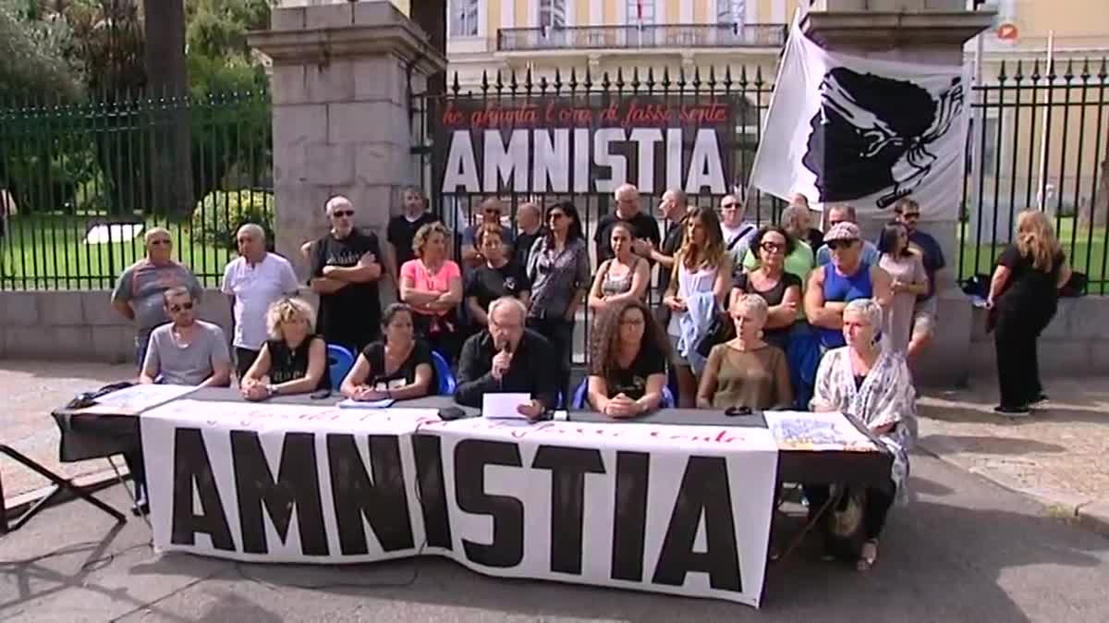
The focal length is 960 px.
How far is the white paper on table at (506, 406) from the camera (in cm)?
457.0
